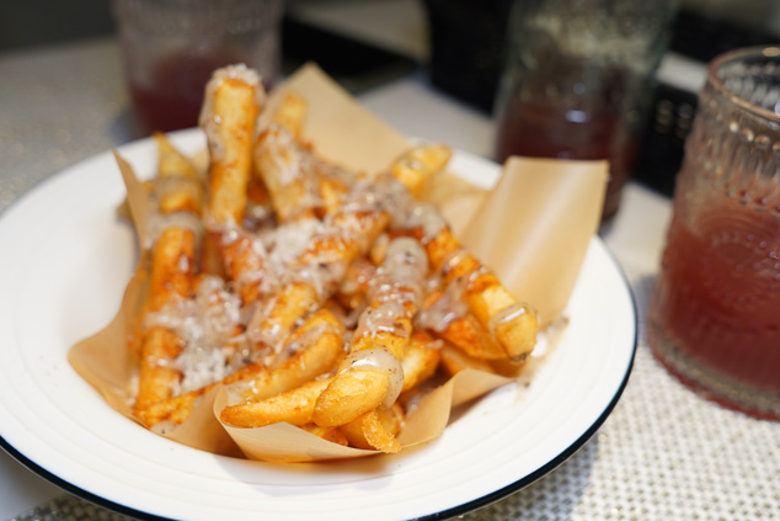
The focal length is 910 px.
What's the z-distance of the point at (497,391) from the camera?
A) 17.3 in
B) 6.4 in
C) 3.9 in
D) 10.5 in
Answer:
D
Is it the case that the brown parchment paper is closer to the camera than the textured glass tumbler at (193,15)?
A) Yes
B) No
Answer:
A
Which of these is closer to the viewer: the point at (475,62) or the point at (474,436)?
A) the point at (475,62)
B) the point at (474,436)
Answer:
B
